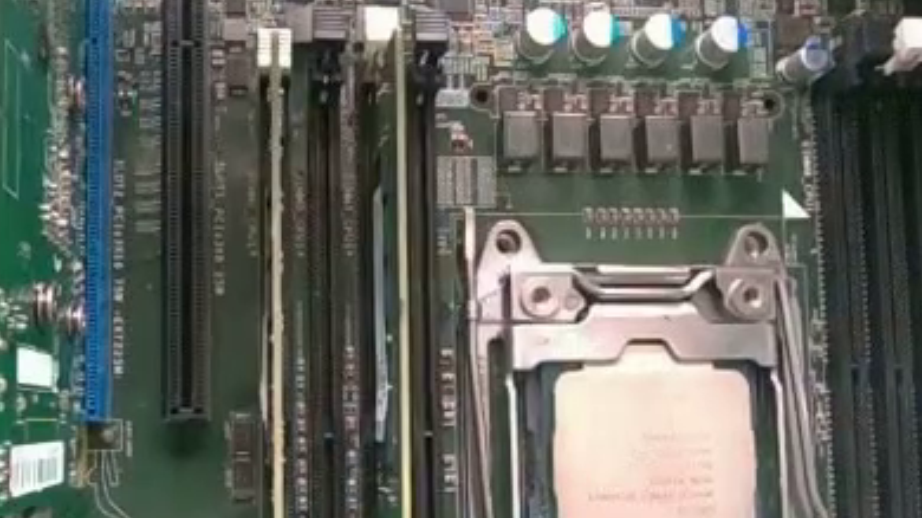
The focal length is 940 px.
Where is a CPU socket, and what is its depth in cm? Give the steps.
Pixel: (651, 462)
Opposite edges: (463, 469), (815, 453)
Apparent span = √((815 − 463)² + (469 − 453)²) = 352 px
Actual span ≈ 7.7 cm
Depth = focal length × actual span / apparent span = 940 × 7.7 / 352 = 20.6 cm
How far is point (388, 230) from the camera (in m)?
0.196
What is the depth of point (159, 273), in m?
0.193
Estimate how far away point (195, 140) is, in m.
0.188
